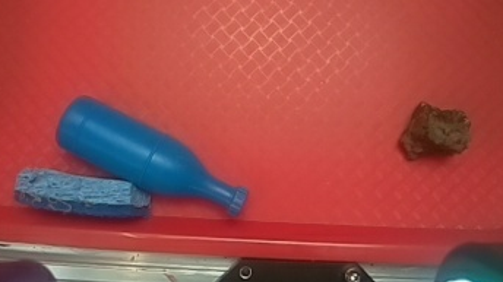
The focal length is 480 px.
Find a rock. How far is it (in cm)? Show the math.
Location: (435, 129)
Edge pixels: (402, 131), (470, 131)
Size in the image = 470 - 402 = 68 px
Physical size ~ 3.7 cm
Depth = focal length * physical size / size in the image = 480 * 3.7 / 68 = 26.1 cm
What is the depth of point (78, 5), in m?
0.301
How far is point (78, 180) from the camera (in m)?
0.268
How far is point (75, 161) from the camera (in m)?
0.291
